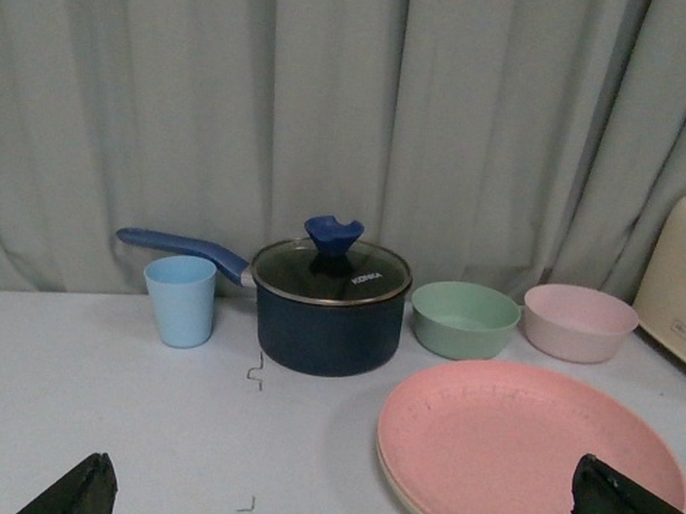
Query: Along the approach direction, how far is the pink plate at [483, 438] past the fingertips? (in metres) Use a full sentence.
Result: Along the gripper's pointing direction, the pink plate at [483, 438] lies ahead of the fingertips by 0.302 m.
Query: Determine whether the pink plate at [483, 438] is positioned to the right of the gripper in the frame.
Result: yep
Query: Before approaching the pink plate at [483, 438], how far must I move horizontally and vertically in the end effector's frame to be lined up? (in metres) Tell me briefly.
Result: You'd move 0.168 m to the right and 0.249 m down.
